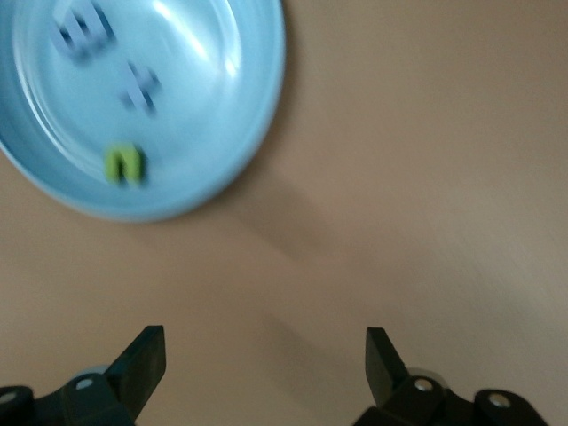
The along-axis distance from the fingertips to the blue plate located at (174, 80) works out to 0.060 metres.
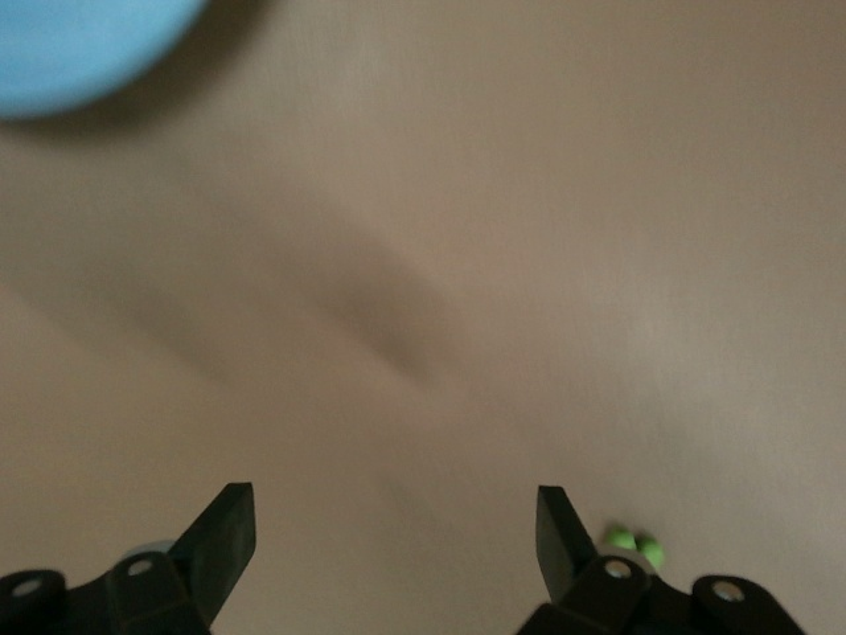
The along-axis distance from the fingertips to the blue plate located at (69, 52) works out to 0.033 metres.
